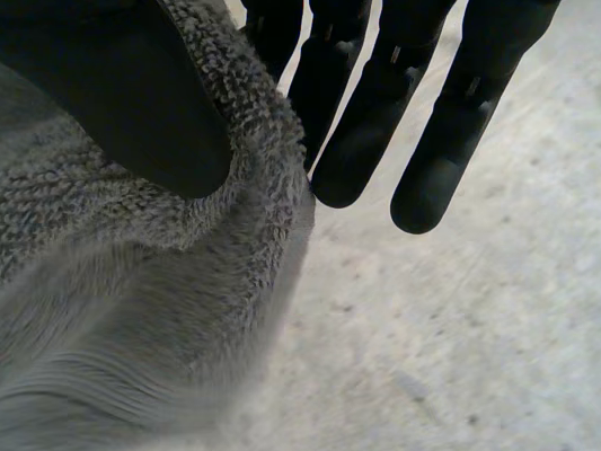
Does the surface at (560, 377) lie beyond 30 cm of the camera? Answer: Yes
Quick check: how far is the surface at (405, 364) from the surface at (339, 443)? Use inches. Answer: 4.5 in
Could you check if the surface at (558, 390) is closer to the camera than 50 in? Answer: Yes
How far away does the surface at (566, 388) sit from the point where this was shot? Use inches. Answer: 20.8 in
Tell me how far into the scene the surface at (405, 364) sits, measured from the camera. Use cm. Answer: 51.6 cm
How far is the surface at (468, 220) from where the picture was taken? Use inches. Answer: 23.9 in
